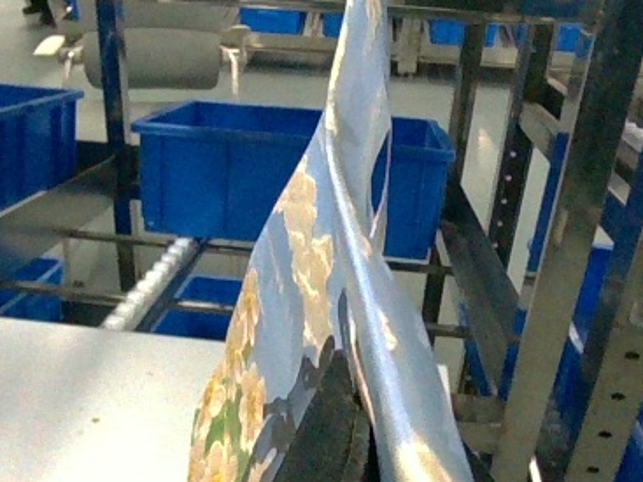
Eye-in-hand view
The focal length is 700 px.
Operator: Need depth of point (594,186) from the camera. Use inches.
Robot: 21.4
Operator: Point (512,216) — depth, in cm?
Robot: 122.4
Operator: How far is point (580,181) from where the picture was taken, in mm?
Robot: 542
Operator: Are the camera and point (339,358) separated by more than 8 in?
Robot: No.
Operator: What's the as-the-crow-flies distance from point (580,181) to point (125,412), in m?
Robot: 0.398
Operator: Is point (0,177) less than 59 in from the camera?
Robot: Yes.
